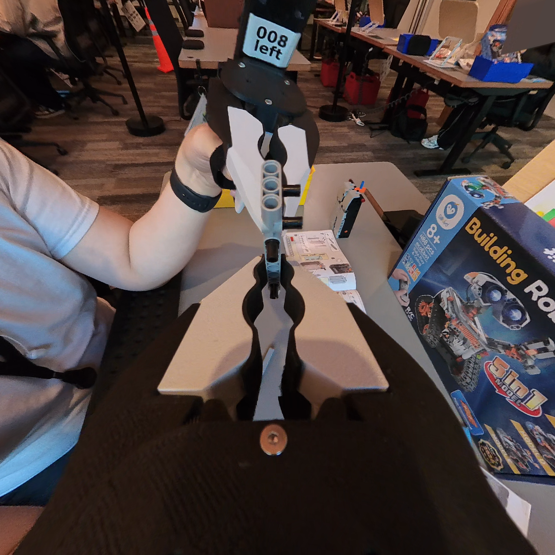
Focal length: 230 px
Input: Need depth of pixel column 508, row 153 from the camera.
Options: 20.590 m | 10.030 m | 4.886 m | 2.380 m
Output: 2.380 m
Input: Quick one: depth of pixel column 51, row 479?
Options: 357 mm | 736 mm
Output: 357 mm
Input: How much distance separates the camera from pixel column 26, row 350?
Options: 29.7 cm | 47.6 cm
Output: 29.7 cm
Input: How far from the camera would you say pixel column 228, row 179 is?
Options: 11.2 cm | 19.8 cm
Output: 19.8 cm
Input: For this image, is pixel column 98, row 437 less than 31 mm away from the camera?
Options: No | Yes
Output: No
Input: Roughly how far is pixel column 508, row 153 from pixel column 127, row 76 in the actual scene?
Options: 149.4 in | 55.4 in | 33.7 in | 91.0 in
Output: 149.4 in
